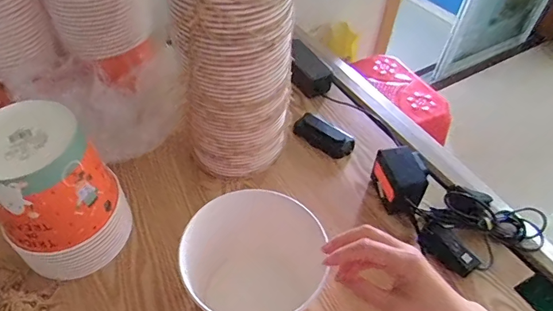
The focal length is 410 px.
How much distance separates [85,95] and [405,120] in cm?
57.6

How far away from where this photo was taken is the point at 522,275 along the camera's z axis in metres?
0.583

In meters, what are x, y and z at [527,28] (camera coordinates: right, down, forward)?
(1.176, -0.601, 2.124)

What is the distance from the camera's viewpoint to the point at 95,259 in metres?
0.555

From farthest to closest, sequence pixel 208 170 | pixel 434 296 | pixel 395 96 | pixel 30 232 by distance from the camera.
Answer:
pixel 395 96 > pixel 208 170 > pixel 30 232 > pixel 434 296

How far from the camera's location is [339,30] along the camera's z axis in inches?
51.06

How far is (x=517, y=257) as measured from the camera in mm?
596

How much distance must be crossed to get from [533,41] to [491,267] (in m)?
2.081

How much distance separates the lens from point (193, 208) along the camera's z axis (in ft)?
2.068

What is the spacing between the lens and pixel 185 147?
0.693 meters

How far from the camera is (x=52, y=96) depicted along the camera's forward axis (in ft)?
2.062

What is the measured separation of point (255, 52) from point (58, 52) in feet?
1.176

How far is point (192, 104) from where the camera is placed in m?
0.573

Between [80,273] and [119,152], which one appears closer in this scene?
[80,273]

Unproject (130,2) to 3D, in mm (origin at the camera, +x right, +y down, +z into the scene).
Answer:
(-236, -247, 640)

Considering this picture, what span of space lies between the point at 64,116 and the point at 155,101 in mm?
221

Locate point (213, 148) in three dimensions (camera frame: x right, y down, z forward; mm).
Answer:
(-101, -10, 627)

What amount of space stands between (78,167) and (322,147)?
1.367ft

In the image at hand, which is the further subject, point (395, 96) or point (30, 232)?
point (395, 96)

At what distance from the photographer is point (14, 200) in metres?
0.414

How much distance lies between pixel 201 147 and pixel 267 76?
0.171 meters

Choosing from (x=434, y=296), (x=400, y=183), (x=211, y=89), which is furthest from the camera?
(x=400, y=183)

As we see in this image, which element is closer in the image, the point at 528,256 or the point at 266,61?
the point at 266,61
